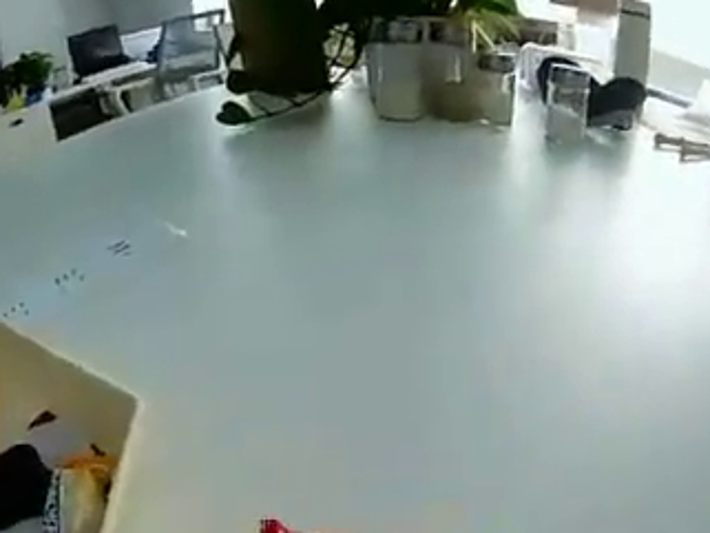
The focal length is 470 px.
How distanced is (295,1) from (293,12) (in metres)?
0.02

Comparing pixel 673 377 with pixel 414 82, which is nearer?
pixel 673 377

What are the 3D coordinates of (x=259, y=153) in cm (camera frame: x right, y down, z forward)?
(-9.3, -11.5, 45.0)

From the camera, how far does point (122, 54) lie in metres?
2.52

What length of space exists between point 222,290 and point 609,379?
19.5 cm

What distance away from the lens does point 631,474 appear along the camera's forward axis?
0.437ft

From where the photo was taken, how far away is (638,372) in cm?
17.7

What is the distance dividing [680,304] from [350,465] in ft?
0.69

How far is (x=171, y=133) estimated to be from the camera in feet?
1.92

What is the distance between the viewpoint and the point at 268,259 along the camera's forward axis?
0.27 m

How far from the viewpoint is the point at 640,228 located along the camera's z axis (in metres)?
0.30

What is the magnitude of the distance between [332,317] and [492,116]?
1.397 ft

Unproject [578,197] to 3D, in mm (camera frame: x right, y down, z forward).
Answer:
(179, -61, 345)

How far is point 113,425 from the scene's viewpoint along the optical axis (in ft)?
0.42

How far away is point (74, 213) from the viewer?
369mm

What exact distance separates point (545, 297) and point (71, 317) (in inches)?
10.17

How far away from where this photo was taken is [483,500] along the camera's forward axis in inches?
5.15

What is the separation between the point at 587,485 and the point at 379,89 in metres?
0.51

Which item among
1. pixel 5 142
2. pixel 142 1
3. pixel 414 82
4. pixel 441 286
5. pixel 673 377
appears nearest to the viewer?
pixel 673 377

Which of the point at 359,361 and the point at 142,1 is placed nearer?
the point at 359,361

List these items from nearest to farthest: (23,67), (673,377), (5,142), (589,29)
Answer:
(673,377)
(589,29)
(5,142)
(23,67)

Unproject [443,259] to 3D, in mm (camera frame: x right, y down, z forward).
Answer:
(50, -5, 259)

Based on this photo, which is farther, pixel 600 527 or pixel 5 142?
pixel 5 142
